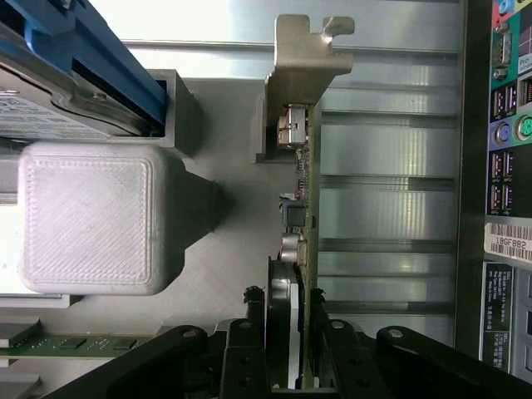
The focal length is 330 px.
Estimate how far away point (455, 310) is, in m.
0.191
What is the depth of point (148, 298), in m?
0.198
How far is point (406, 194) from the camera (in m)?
0.202
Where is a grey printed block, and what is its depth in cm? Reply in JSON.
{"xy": [91, 216], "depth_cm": 5.8}
